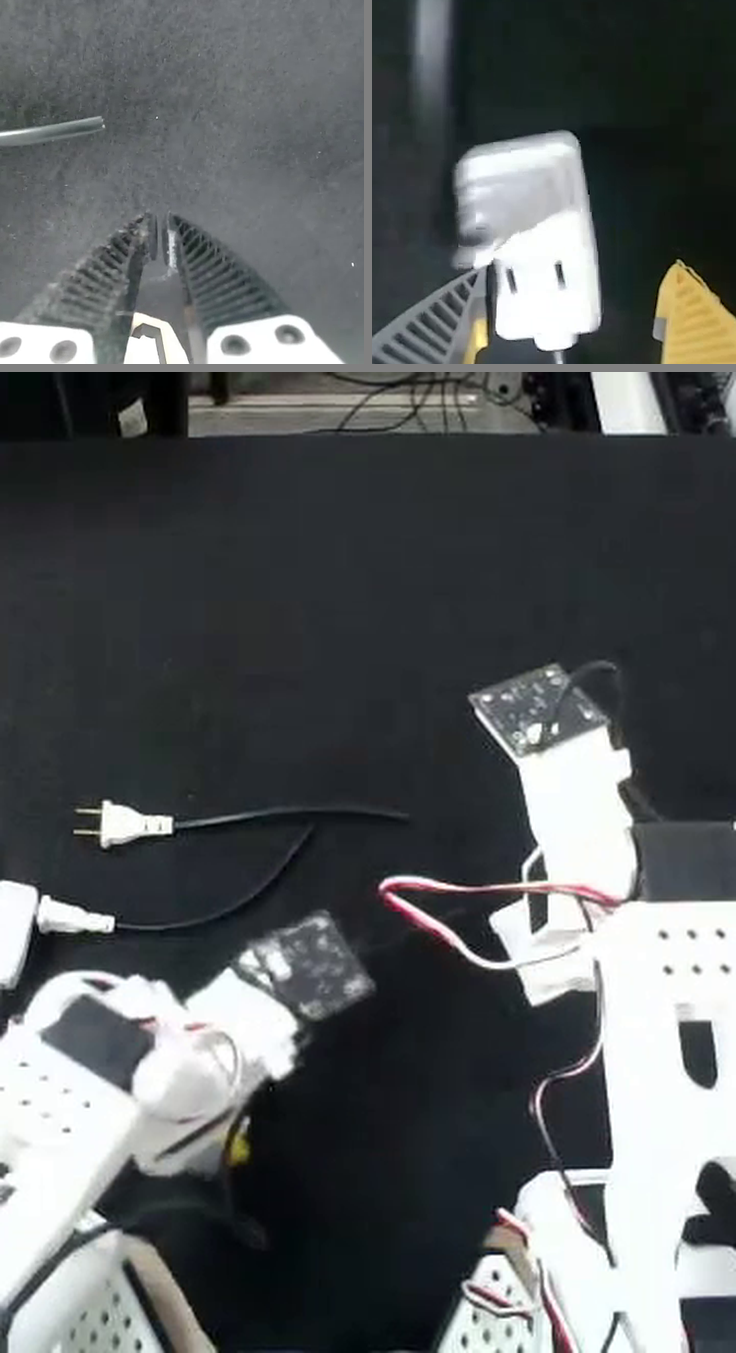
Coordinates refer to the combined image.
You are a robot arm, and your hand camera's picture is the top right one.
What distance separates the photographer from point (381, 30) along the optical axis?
0.422 ft

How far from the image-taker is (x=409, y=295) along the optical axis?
14.6 centimetres

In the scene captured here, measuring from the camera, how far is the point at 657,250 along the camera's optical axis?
0.460 ft

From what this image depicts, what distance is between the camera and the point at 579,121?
13.3 cm

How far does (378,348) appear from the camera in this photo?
93 millimetres

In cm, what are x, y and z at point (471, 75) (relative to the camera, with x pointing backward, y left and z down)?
(-13.1, 2.2, -2.8)

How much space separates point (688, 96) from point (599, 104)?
2.2 centimetres

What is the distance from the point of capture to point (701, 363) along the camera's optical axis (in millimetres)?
93

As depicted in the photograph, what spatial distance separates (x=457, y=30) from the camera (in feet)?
0.420

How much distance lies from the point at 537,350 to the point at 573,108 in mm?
73

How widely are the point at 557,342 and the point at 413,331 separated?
0.044 m

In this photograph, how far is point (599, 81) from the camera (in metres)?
0.130

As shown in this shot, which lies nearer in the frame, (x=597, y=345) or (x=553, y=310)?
(x=553, y=310)

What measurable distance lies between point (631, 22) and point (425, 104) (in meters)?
0.057

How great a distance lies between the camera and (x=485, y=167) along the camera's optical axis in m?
0.123

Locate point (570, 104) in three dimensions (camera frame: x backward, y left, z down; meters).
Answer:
(-0.132, -0.004, -0.020)

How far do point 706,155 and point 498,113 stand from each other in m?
0.056

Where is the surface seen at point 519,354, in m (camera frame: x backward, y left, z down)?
(-0.149, 0.011, 0.053)

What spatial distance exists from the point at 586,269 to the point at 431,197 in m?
0.049
